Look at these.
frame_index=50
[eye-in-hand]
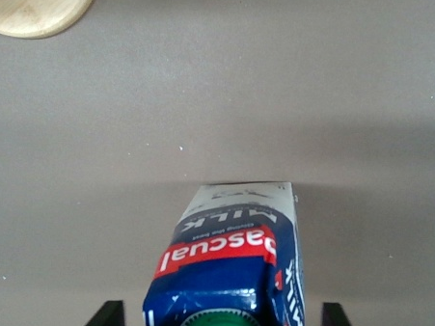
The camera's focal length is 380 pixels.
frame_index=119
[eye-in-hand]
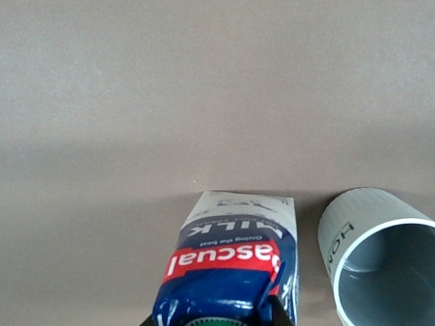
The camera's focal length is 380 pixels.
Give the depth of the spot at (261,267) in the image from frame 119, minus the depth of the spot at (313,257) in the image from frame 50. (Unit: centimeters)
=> -16.4 cm
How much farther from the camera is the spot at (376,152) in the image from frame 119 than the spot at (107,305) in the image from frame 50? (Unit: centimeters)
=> 13.6 cm
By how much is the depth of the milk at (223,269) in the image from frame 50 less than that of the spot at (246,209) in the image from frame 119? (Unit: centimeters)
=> 7.3 cm
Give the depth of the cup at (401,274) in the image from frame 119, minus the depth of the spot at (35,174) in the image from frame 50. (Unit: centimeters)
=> -5.7 cm
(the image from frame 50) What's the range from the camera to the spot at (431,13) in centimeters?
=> 27.0 cm
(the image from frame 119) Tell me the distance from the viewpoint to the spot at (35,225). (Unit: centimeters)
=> 33.7 cm
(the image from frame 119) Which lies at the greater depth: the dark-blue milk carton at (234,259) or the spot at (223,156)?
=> The spot at (223,156)
